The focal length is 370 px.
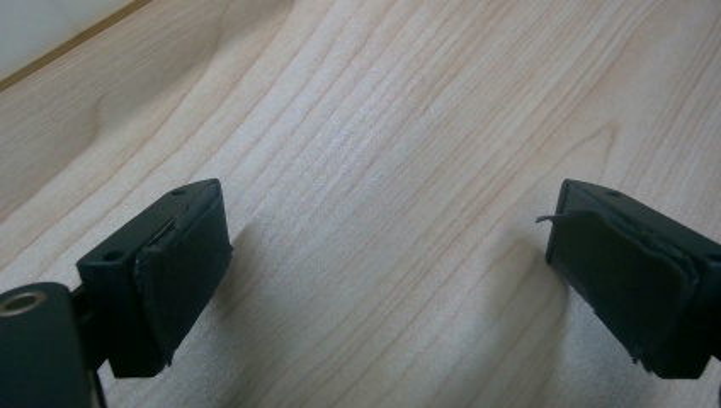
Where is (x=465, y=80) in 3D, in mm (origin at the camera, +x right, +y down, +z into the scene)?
(35, -41, 124)

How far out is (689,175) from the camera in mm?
109

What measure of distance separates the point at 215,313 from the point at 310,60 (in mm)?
87

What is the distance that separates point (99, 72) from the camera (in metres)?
0.12

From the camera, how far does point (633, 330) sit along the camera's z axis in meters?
0.06

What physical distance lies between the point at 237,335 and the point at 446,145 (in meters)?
0.08

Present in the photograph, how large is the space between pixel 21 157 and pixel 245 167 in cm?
6.9

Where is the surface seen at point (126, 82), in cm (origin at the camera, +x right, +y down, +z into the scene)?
(-7.9, -4.1, 12.3)

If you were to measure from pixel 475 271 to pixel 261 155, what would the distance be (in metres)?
0.07

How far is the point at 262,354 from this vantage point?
0.294ft

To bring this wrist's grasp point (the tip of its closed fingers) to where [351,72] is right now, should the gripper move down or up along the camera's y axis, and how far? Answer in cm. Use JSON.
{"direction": "up", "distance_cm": 4.7}

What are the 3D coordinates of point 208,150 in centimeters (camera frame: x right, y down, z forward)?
(-4.7, -1.6, 11.2)

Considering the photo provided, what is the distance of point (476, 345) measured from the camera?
0.09 m

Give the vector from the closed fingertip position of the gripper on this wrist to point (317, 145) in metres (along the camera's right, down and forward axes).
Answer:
(-0.023, -0.020, 0.002)

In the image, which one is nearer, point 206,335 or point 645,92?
point 206,335

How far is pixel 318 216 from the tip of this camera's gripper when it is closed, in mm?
23

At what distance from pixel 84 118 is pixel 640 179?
17.3 cm

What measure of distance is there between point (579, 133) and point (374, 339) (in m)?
0.09

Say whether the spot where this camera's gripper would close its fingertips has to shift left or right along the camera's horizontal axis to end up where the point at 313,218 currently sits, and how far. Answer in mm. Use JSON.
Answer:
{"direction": "left", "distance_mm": 23}

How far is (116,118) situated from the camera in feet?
0.39

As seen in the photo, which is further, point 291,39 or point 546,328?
point 291,39

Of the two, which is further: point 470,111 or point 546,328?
point 470,111

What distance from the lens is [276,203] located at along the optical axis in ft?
0.35

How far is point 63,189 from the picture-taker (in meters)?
0.11

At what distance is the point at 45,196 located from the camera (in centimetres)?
10.6
